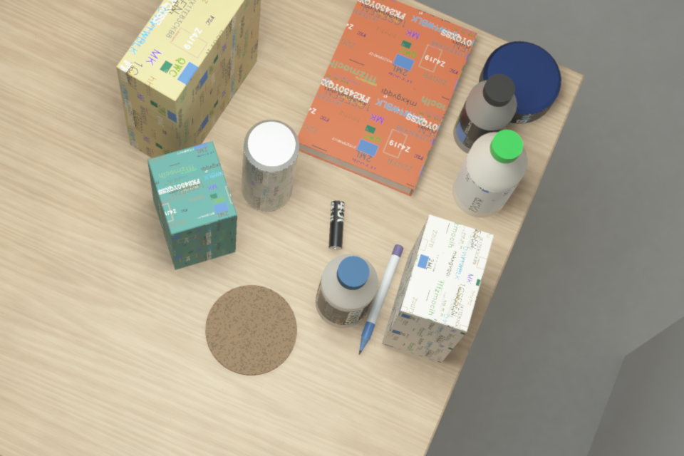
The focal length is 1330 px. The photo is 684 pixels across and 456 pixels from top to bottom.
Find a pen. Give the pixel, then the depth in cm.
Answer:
(380,296), 135.8 cm

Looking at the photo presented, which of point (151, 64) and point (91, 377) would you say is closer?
point (151, 64)

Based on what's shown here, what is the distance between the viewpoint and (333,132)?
1.391 metres

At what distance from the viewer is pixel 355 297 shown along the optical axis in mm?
1265

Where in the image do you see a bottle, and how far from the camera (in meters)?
(485, 110), 1.328 meters

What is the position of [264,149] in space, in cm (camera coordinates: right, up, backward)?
(-7.3, 7.4, -126.0)

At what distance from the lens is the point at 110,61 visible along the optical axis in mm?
1416

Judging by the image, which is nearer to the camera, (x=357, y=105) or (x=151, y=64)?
(x=151, y=64)

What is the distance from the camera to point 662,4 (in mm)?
2529

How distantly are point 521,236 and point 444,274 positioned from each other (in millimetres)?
1163

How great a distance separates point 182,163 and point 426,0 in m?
1.321

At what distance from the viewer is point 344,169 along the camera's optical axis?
1.404 meters

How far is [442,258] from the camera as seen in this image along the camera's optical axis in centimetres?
123.0

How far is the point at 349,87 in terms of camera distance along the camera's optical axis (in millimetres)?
1407

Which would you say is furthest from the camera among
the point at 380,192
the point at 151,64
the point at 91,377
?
the point at 380,192

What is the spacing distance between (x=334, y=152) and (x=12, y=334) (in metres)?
0.375

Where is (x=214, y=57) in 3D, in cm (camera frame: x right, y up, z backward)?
(-11.9, 16.0, -124.3)

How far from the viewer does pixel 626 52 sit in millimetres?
2493

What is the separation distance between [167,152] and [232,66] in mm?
110
